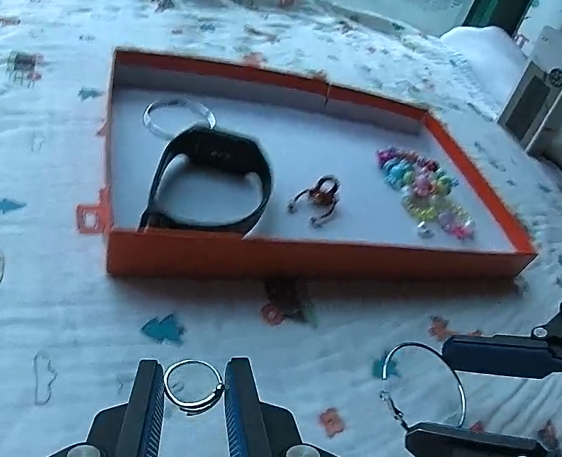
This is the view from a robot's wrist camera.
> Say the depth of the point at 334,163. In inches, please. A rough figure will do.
13 inches
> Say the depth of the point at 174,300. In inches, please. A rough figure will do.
8 inches
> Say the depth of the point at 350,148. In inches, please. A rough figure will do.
14 inches
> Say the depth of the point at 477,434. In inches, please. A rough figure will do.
5 inches
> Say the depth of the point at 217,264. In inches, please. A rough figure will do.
8 inches
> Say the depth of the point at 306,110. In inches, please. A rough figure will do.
15 inches
